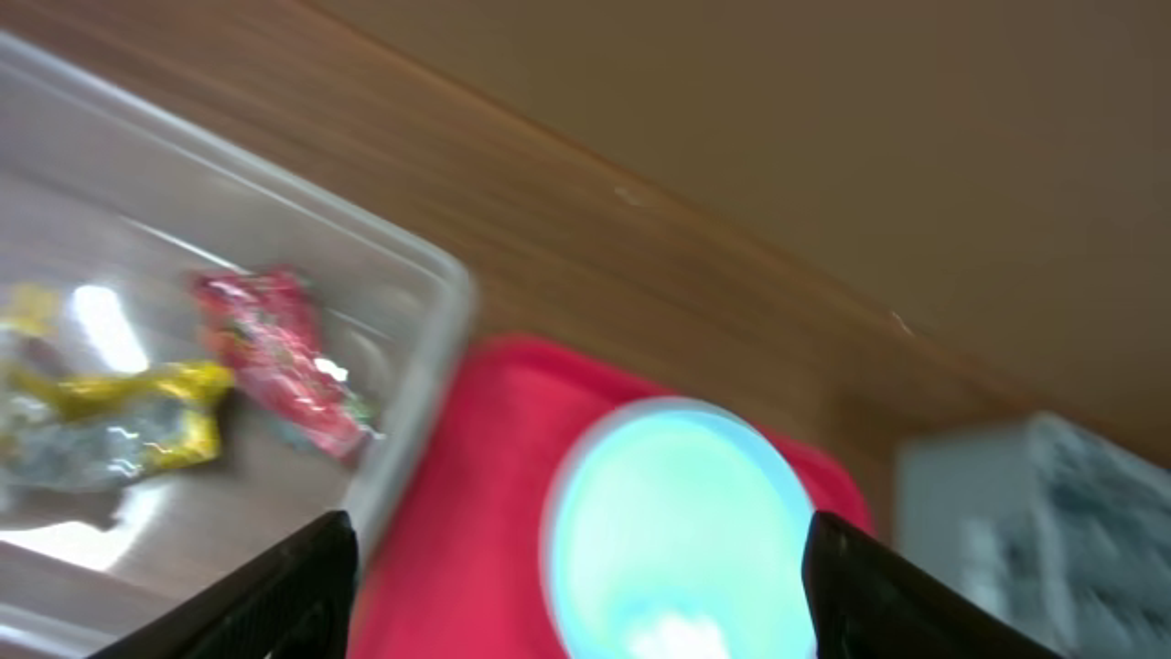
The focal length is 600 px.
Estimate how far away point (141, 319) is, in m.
0.303
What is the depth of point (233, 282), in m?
0.311
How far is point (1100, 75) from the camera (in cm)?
31.4
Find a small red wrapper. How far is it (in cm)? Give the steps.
Pixel: (262, 339)
Endpoints: (234, 273), (318, 448)
Size in the image = √((318 − 234)² + (448 − 273)²) = 194 px
Actual size ≈ 10.4 cm
Distance from the camera = focal length × actual size / size in the image = 600 × 10.4 / 194 = 32.2 cm
